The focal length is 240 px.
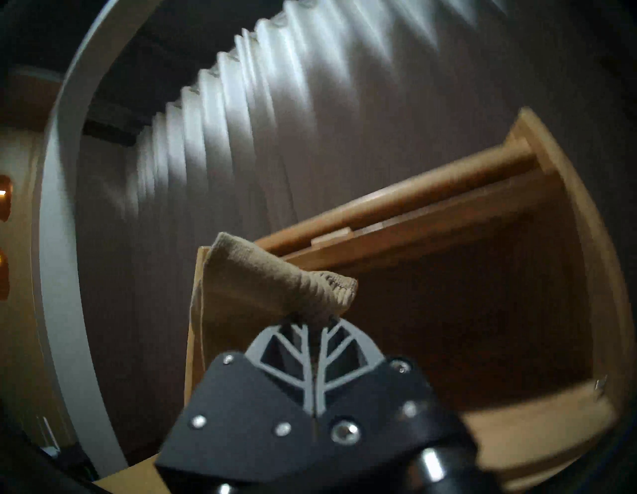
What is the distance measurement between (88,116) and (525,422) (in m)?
3.514

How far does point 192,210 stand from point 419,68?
5.050 ft

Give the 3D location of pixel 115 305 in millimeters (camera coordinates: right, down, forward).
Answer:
(-1638, 497, 1771)

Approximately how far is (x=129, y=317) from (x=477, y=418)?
7.868 ft

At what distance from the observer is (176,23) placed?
1845mm

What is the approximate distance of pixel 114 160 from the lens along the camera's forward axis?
2.145m

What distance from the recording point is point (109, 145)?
7.023 ft

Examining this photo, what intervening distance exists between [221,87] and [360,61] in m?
1.030

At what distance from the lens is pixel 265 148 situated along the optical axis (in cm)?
131.2

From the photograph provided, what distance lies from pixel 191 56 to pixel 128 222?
1.779 m

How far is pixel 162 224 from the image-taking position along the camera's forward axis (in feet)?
5.780

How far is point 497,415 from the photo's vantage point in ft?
0.499

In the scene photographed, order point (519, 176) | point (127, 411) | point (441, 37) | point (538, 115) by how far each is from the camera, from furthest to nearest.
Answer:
point (127, 411), point (441, 37), point (538, 115), point (519, 176)

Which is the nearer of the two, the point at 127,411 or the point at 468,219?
the point at 468,219

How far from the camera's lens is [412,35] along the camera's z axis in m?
0.980

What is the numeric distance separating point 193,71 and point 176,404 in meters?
3.016

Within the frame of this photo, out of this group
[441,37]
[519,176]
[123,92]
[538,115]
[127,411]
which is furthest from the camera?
[123,92]

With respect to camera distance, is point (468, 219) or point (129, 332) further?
point (129, 332)

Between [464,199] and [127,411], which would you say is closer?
[464,199]

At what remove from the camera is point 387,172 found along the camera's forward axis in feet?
3.357

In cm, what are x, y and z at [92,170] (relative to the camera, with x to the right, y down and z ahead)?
(-211.3, -70.4, 193.8)

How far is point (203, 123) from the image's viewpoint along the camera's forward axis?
5.267ft

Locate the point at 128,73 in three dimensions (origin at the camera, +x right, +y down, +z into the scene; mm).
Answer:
(-1916, -1754, 1997)
